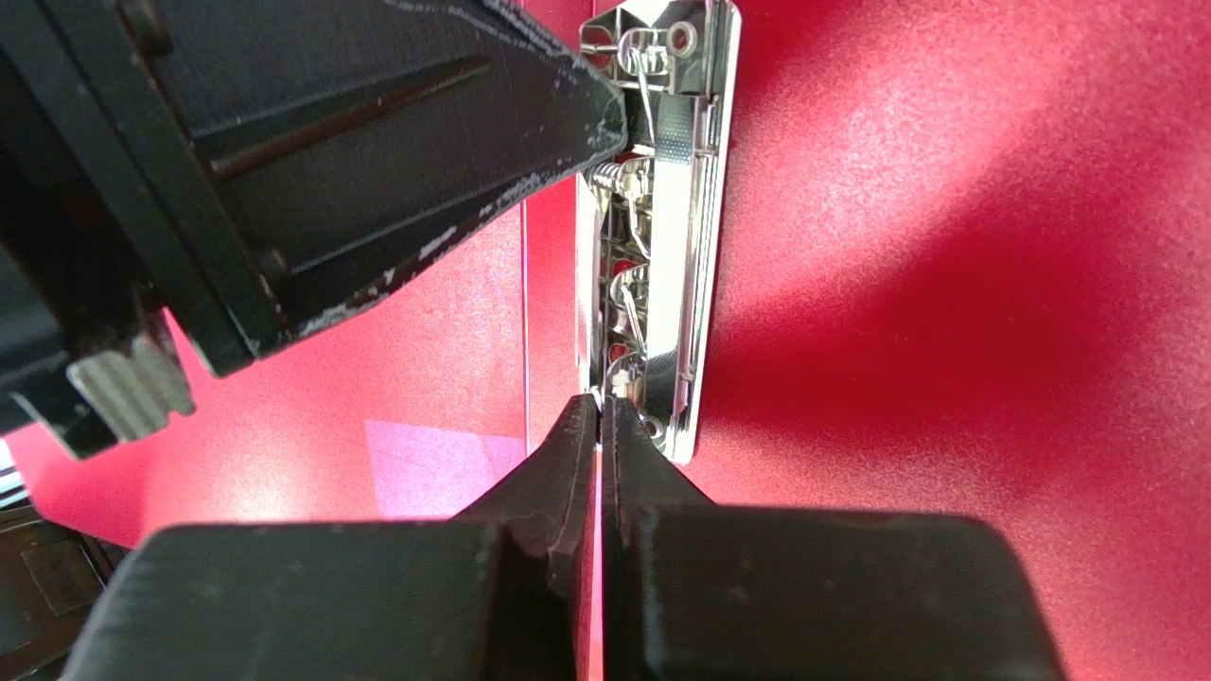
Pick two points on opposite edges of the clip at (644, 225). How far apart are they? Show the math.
Actual size ≈ 3.2 cm
Endpoints: (577, 219), (718, 233)
Size in pixels = sqrt((718 - 577)^2 + (233 - 219)^2) = 142 px
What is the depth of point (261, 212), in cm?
8.1
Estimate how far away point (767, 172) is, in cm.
11.5
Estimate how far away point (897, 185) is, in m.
0.102
